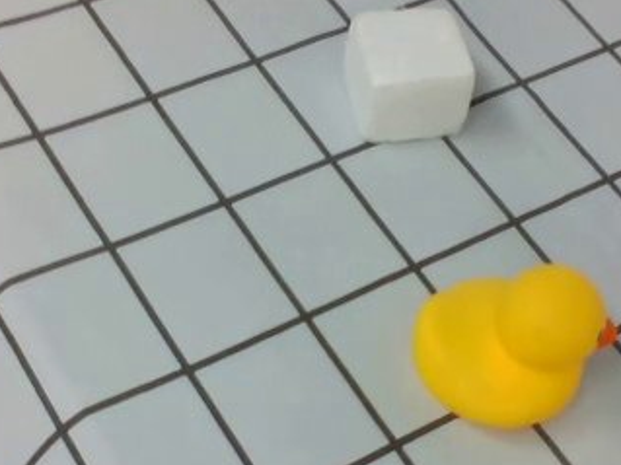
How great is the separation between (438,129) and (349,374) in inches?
4.04

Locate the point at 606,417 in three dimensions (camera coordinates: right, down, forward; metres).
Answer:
(0.089, 0.056, 0.353)

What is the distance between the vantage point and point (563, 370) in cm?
33.0

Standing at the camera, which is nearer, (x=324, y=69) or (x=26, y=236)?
(x=26, y=236)

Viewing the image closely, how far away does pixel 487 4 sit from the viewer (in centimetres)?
45.5

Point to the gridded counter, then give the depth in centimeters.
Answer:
(178,248), 36.6 centimeters

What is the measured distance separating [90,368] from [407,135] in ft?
0.453

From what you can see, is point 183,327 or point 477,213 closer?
point 183,327

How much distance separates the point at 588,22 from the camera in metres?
0.458

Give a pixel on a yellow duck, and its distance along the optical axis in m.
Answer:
[509, 343], 0.325 m

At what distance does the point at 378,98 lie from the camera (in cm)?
38.6

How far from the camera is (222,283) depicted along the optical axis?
0.361 m

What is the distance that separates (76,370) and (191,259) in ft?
0.172

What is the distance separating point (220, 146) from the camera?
39.4 cm

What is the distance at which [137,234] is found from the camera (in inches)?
14.46

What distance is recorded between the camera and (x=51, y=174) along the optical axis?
0.376 meters

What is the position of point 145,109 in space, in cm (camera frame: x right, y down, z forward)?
(-5.5, -4.1, 39.8)
